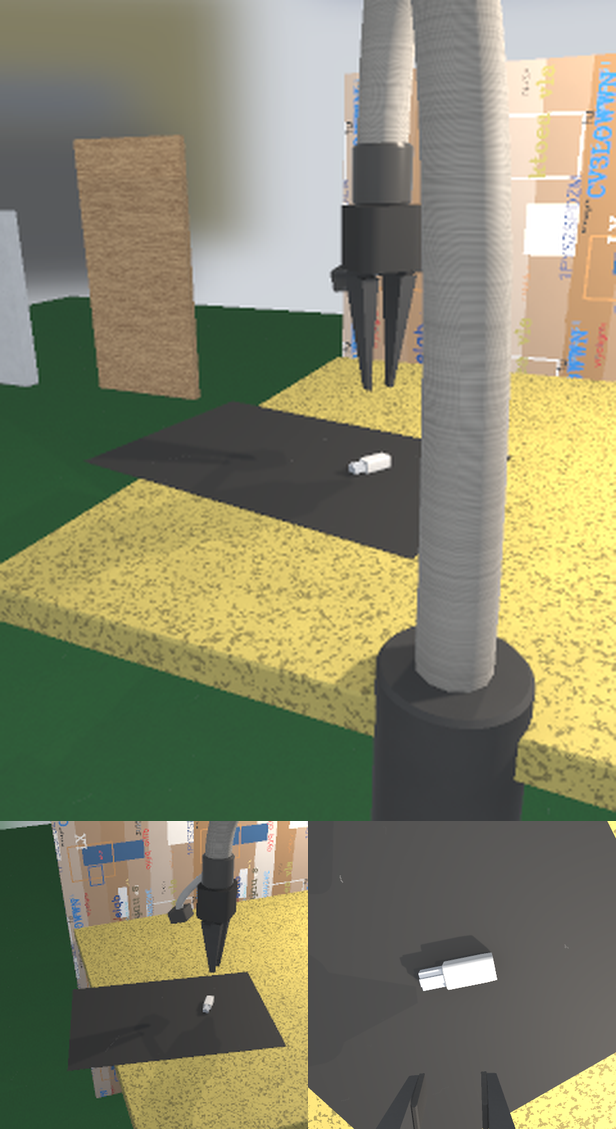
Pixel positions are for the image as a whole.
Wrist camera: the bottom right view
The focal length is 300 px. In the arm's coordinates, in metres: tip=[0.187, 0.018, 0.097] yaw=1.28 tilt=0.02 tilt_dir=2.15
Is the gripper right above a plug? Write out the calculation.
Plug: pixel (459, 973)
Where the gripper would land: (462, 988)
Error right in the image ≈ -0.001 m
Error up in the image ≈ 0.014 m
Image right, in the arm's axes = (cos(yaw), sin(yaw)) = (cos(1.28), sin(1.28)) = (0.287, 0.958)
Image up, in the arm's axes = (-sin(yaw), cos(yaw)) = (-0.958, 0.287)
Move = error right × image right + error up × image up = -0.001 × (0.287, 0.958) + 0.014 × (-0.958, 0.287) = (-0.014, 0.003) m
New position = tip + move = (0.187, 0.018) + (-0.014, 0.003) = (0.173, 0.021) m
Length of the move = √((-0.014)² + 0.003²) = 0.014 m
Lined up (within 0.02 m)? 0.014 < 0.02, so yes
